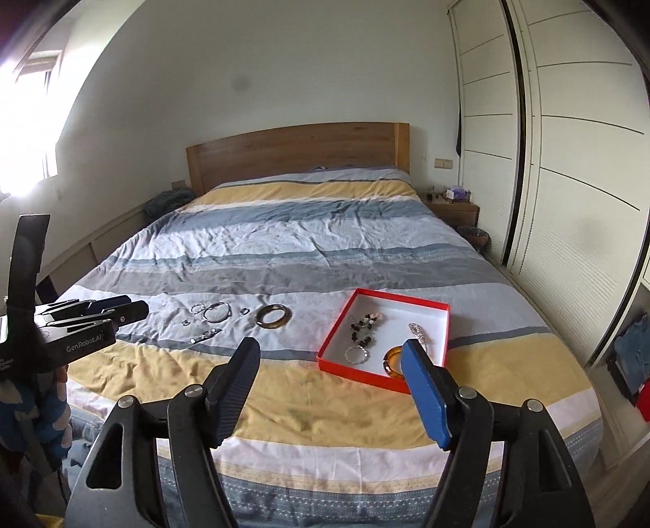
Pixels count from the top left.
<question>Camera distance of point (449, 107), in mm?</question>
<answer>1573 mm.</answer>
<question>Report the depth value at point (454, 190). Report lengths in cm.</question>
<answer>171.5 cm.</answer>
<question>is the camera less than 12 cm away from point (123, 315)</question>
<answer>No.</answer>
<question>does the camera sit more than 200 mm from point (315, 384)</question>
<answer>Yes.</answer>
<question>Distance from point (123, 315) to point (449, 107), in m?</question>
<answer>2.343 m.</answer>
